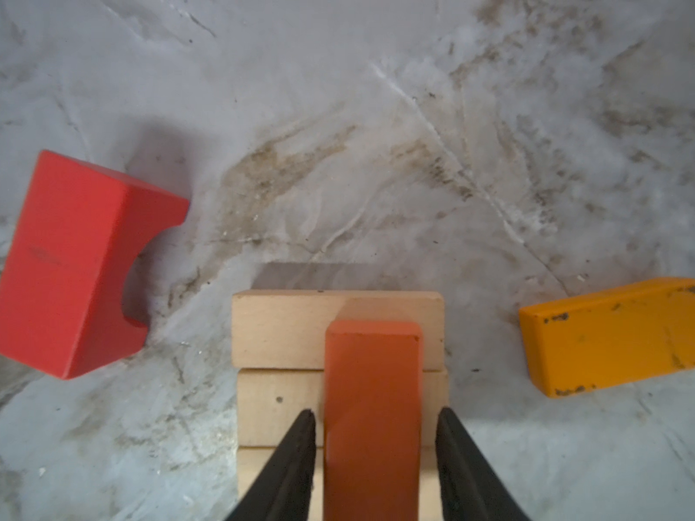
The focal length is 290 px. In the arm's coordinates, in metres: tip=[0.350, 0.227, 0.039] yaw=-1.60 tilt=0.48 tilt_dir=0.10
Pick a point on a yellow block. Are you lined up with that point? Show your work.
Yellow block: pixel (627, 333)
Spot straight below the gripper: (373, 425)
Offset right in the image ≈ 0.086 m
Offset up in the image ≈ 0.026 m
Image right, in the arm's axes = (cos(yaw), sin(yaw)) = (cos(-1.60), sin(-1.60)) = (-0.029, -1.000)
Image up, in the arm's axes = (-sin(yaw), cos(yaw)) = (1.000, -0.029)
Move = offset right × image right + offset up × image up = 0.086 × (-0.029, -1.000) + 0.026 × (1.000, -0.029) = (0.024, -0.087) m
New position = tip + move = (0.350, 0.227) + (0.024, -0.087) = (0.374, 0.140) m
Distance to move = √(0.024² + (-0.087)²) = 0.090 m
Lined up (within 0.02 m)? 0.090 ≥ 0.02, so no
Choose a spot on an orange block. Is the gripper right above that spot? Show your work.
Orange block: pixel (372, 351)
Spot straight below the gripper: (373, 425)
Offset right in the image ≈ 0.000 m
Offset up in the image ≈ 0.025 m
Image right, in the arm's axes = (cos(yaw), sin(yaw)) = (cos(-1.60), sin(-1.60)) = (-0.029, -1.000)
Image up, in the arm's axes = (-sin(yaw), cos(yaw)) = (1.000, -0.029)
Move = offset right × image right + offset up × image up = 0.000 × (-0.029, -1.000) + 0.025 × (1.000, -0.029) = (0.025, -0.001) m
New position = tip + move = (0.350, 0.227) + (0.025, -0.001) = (0.375, 0.226) m
Distance to move = √(0.025² + (-0.001)²) = 0.025 m
Lined up (within 0.02 m)? 0.025 ≥ 0.02, so no
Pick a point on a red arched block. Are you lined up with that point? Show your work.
Red arched block: pixel (92, 212)
Spot straight below the gripper: (373, 425)
Offset right in the image ≈ -0.083 m
Offset up in the image ≈ 0.064 m
Image right, in the arm's axes = (cos(yaw), sin(yaw)) = (cos(-1.60), sin(-1.60)) = (-0.029, -1.000)
Image up, in the arm's axes = (-sin(yaw), cos(yaw)) = (1.000, -0.029)
Move = offset right × image right + offset up × image up = -0.083 × (-0.029, -1.000) + 0.064 × (1.000, -0.029) = (0.066, 0.081) m
New position = tip + move = (0.350, 0.227) + (0.066, 0.081) = (0.416, 0.308) m
Distance to move = √(0.066² + 0.081²) = 0.104 m
Lined up (within 0.02 m)? 0.104 ≥ 0.02, so no
